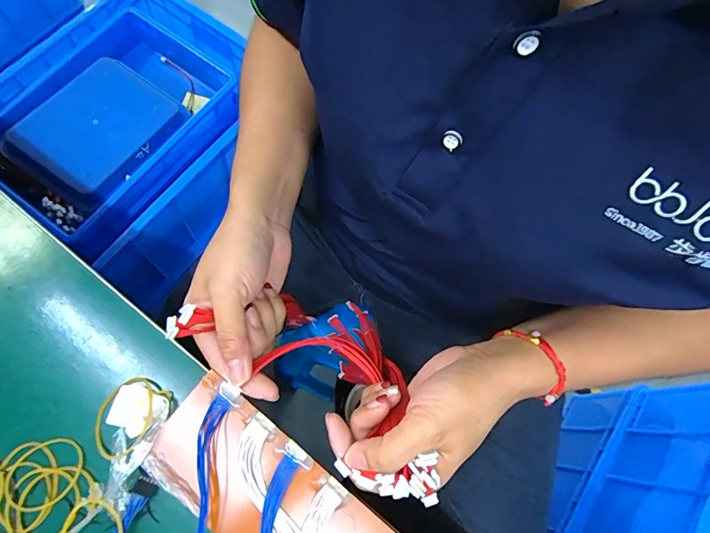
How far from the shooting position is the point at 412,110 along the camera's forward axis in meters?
0.235

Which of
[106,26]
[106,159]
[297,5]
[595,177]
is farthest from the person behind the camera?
[106,26]

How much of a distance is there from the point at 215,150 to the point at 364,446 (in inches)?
22.69

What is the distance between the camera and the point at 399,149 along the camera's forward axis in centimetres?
25.1

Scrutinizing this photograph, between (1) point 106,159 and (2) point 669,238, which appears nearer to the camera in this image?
(2) point 669,238

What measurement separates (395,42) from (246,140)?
0.166m

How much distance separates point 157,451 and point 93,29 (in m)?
0.837

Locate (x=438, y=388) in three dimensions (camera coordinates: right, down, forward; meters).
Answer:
(0.053, 0.080, 0.276)

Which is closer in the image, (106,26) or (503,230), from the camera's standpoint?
(503,230)

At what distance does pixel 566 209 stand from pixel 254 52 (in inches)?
12.20

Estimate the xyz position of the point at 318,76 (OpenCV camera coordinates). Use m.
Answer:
(-0.026, -0.129, 0.278)

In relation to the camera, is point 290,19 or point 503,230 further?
point 290,19

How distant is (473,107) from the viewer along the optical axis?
21.5cm

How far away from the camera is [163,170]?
73.5 centimetres

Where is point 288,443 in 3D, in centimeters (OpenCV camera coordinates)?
(-4.6, 11.8, 27.2)

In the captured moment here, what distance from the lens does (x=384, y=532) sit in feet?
0.880

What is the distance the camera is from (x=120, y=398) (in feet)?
0.886

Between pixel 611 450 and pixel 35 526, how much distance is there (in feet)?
2.930

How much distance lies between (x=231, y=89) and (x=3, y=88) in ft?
1.303

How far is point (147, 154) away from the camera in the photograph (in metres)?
0.708

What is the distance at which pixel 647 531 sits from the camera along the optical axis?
65.3cm

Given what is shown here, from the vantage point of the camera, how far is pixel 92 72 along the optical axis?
723mm

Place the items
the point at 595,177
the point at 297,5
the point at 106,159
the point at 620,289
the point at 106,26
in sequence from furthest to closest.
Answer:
the point at 106,26 > the point at 106,159 > the point at 297,5 > the point at 620,289 > the point at 595,177
